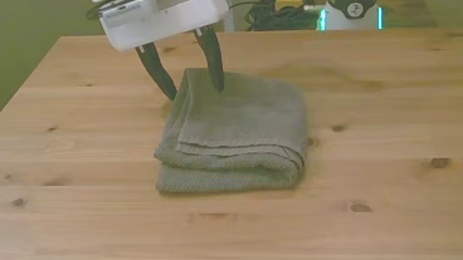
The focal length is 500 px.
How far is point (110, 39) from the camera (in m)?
0.74
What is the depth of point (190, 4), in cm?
66.6
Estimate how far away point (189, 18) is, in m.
0.68
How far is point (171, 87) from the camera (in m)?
0.76
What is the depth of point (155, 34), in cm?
70.9
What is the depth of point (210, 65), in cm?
70.5
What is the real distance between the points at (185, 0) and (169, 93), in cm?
16.3
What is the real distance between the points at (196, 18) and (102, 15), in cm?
15.6
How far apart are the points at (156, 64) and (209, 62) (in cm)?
9.4
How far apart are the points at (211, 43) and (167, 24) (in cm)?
6.6
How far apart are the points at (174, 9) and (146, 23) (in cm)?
5.5
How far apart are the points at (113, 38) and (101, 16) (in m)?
0.04
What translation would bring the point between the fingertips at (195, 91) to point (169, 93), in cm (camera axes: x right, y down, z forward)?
-4.1, 0.4, 0.8
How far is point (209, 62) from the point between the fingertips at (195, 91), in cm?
6.9
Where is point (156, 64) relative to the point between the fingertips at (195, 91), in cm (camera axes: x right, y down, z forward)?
-5.7, -4.0, -0.5
